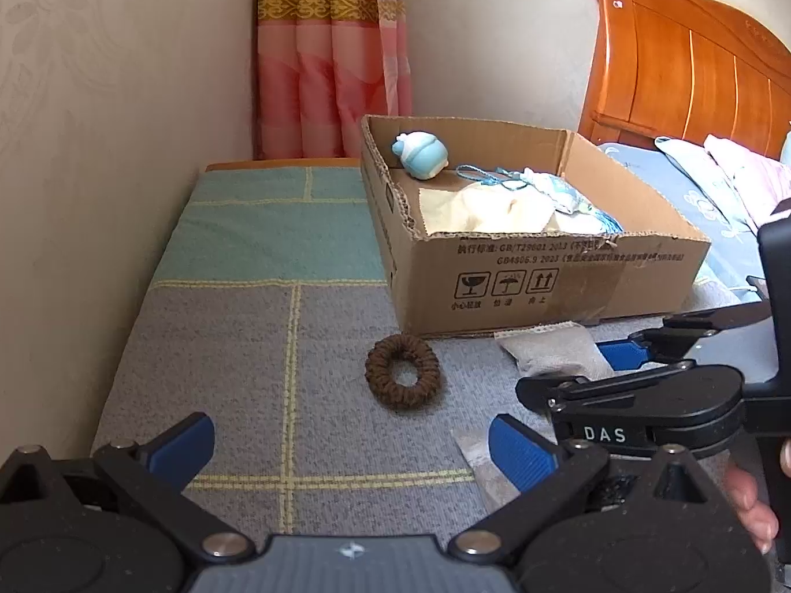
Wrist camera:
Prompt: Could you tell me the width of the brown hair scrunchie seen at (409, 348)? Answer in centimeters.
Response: My estimate is 4.2 centimeters.

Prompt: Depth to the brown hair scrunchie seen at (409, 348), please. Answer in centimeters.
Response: The camera is 24.8 centimeters from the brown hair scrunchie seen at (409, 348).

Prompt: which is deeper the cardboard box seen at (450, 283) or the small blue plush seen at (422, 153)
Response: The small blue plush is farther.

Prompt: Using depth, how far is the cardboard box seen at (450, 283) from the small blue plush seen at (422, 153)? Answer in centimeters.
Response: Best guess: 20.3 centimeters.

